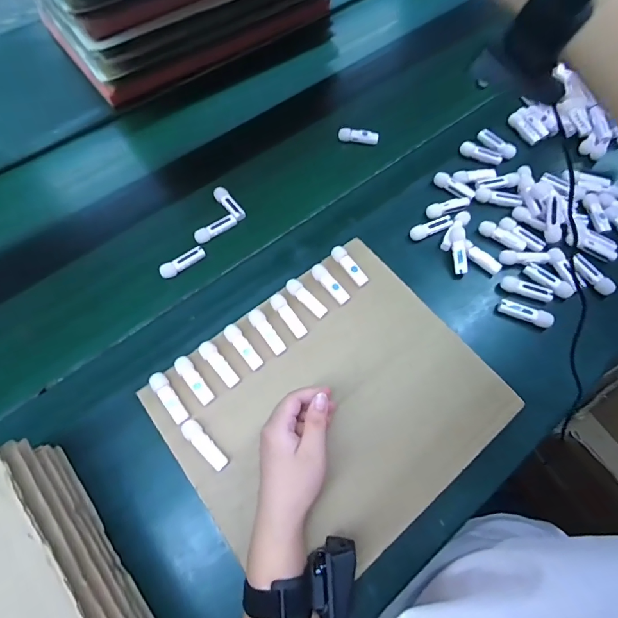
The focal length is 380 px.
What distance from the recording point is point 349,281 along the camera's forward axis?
1.649 ft

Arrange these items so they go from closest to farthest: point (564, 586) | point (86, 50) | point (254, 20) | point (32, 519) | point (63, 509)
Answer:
point (564, 586) → point (32, 519) → point (63, 509) → point (86, 50) → point (254, 20)

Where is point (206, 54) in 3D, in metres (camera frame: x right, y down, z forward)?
(-0.204, -0.506, 0.740)

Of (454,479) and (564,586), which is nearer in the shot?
(564,586)

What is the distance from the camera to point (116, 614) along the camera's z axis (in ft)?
1.076

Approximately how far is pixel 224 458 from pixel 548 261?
485mm

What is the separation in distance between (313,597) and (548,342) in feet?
1.306

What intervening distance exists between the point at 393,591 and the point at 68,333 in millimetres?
505

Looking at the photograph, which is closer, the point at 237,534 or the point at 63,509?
the point at 63,509

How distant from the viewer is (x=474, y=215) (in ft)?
1.810

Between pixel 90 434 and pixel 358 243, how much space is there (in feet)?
1.334

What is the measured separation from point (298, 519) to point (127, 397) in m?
0.249

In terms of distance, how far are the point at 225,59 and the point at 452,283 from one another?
662 millimetres

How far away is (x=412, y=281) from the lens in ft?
1.721

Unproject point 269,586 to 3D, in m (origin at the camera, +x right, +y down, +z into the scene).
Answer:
(-0.033, 0.232, 0.326)

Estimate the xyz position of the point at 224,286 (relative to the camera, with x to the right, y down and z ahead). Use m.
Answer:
(-0.116, -0.031, 0.525)

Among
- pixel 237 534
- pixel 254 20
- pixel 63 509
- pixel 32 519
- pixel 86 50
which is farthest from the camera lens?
pixel 254 20

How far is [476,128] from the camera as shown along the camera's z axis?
0.611 meters

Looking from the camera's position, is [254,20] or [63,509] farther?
[254,20]

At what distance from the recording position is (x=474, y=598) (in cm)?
27.4

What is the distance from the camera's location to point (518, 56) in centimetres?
26.4

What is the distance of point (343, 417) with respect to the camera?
17.73 inches

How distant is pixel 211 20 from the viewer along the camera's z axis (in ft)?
2.329
